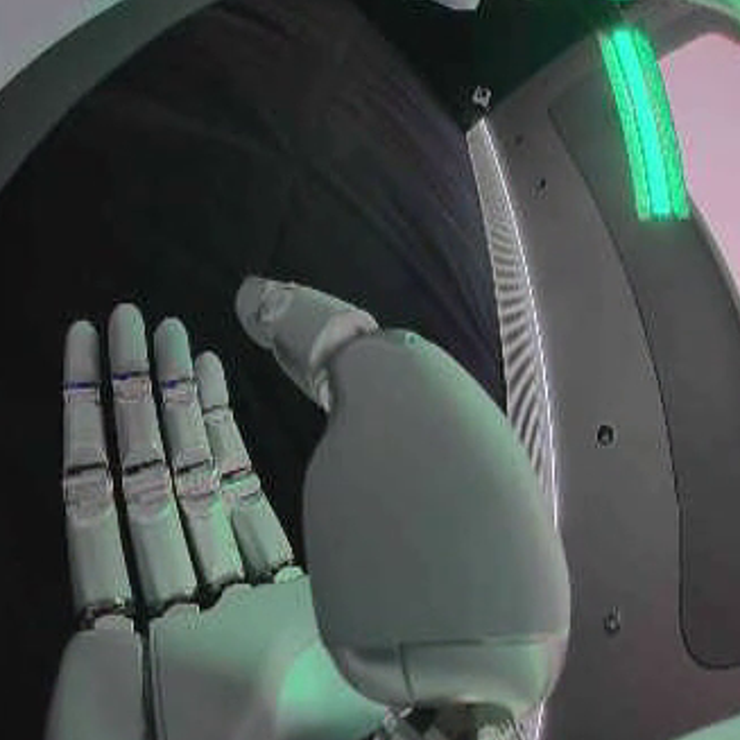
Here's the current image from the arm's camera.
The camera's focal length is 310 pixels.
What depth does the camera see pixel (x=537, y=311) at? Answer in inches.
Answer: 62.2 inches
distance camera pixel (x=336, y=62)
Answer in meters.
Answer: 1.213 meters
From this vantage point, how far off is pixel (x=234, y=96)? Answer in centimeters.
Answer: 73.0 centimeters
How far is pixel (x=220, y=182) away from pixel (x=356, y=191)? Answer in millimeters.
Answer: 502 millimeters
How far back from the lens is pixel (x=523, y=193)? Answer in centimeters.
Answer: 191.3 centimeters
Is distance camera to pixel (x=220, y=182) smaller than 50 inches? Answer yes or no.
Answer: yes
